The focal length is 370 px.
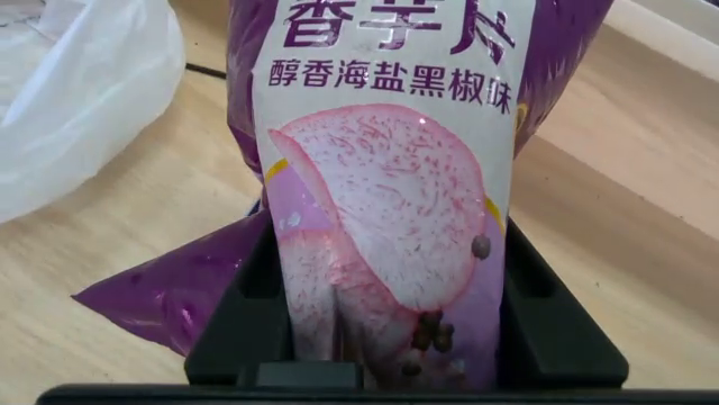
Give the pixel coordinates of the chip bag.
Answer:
(388,203)

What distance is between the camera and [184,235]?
243mm

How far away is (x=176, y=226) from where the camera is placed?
0.245m

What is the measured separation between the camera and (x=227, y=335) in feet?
0.228
